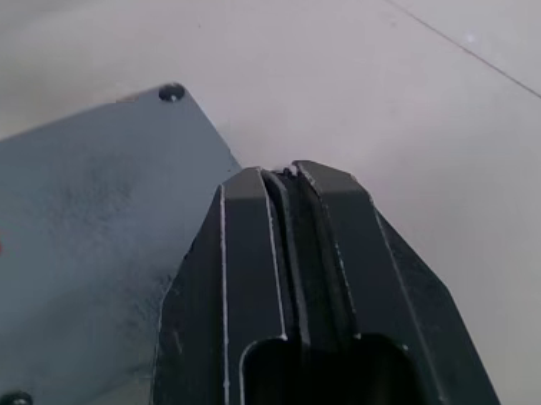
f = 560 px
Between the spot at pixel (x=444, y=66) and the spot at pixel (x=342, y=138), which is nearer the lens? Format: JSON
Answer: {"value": "spot at pixel (x=342, y=138)"}
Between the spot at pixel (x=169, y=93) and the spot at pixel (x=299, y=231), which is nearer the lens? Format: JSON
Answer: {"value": "spot at pixel (x=299, y=231)"}
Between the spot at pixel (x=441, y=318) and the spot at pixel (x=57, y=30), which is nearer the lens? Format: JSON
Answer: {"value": "spot at pixel (x=441, y=318)"}
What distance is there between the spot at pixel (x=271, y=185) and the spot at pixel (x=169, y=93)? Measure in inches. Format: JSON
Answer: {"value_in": 2.5}
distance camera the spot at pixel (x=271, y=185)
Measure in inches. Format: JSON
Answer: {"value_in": 3.6}
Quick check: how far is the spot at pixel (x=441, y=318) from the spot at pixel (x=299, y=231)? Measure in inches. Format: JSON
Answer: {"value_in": 0.8}
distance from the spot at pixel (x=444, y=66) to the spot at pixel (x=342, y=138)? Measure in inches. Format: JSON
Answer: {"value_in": 2.6}
